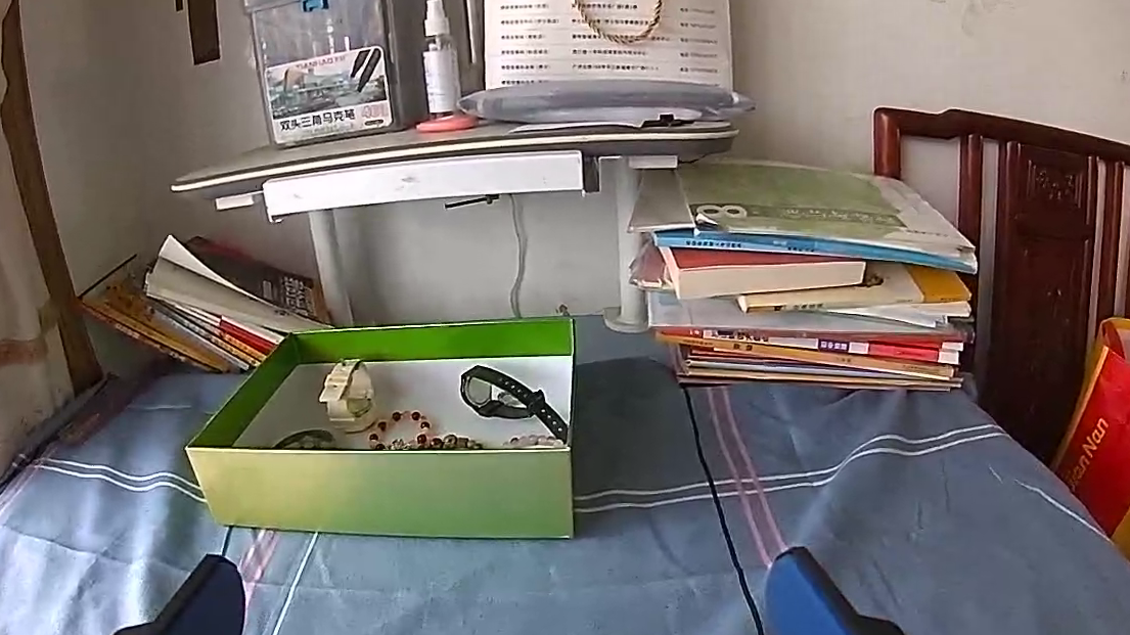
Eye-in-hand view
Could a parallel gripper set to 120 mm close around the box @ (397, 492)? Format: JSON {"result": false}
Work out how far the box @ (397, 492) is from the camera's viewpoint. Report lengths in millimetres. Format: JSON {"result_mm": 406}
